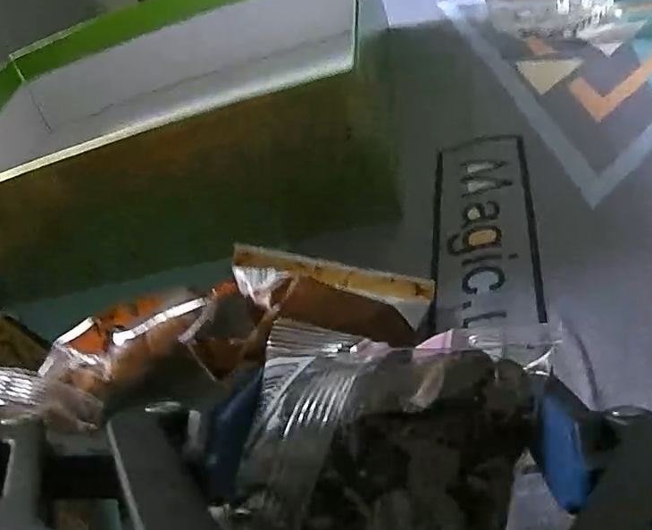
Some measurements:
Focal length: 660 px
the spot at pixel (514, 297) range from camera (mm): 217
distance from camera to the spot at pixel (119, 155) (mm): 254
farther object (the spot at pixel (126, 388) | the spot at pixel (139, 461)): spot at pixel (126, 388)
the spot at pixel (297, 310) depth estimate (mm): 205
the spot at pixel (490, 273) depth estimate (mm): 229
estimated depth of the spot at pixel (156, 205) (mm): 271
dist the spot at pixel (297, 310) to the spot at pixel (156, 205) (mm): 98
